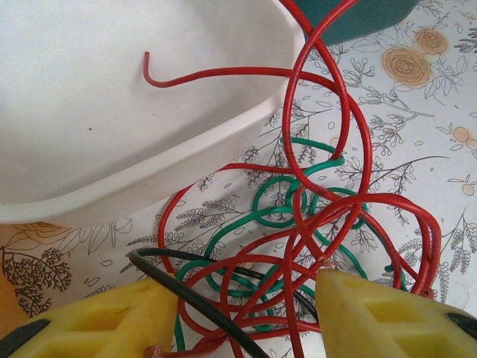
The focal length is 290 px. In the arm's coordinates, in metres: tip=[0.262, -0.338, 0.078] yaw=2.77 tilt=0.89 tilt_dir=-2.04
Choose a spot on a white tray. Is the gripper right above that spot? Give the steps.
White tray: pixel (98, 145)
Spot straight below the gripper: (232, 295)
Offset right in the picture ~ -0.079 m
Offset up in the picture ~ 0.082 m
Picture right, in the arm's axes = (cos(yaw), sin(yaw)) = (cos(2.77), sin(2.77)) = (-0.932, 0.363)
Picture up, in the arm's axes = (-sin(yaw), cos(yaw)) = (-0.363, -0.932)
Move = offset right * picture right + offset up * picture up = -0.079 * (-0.932, 0.363) + 0.082 * (-0.363, -0.932) = (0.044, -0.105) m
New position = tip + move = (0.262, -0.338) + (0.044, -0.105) = (0.306, -0.443) m
Distance to move = sqrt(0.044**2 + (-0.105)**2) = 0.114 m
Lined up (within 0.02 m)? 0.114 >= 0.02, so no
